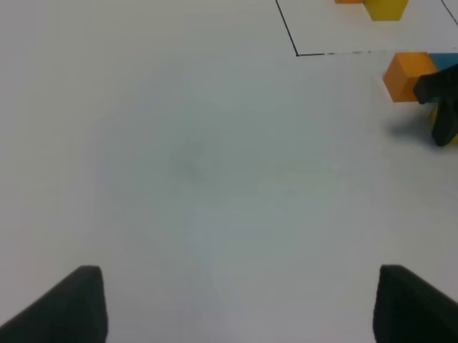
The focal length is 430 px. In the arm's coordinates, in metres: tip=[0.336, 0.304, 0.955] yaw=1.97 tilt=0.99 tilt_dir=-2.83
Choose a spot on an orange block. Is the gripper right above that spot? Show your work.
Orange block: pixel (408, 66)
Spot straight below the gripper: below the image
Error right in the image ≈ 0.216 m
Error up in the image ≈ 0.314 m
Image right, in the arm's axes = (cos(yaw), sin(yaw)) = (cos(1.97), sin(1.97)) = (-0.389, 0.921)
Image up, in the arm's axes = (-sin(yaw), cos(yaw)) = (-0.921, -0.389)
Move = error right × image right + error up × image up = 0.216 × (-0.389, 0.921) + 0.314 × (-0.921, -0.389) = (-0.373, 0.077) m
New position = tip + move = (0.336, 0.304) + (-0.373, 0.077) = (-0.037, 0.381) m
Length of the move = √((-0.373)² + 0.077²) = 0.381 m
Lined up (within 0.02 m)? 0.381 ≥ 0.02, so no
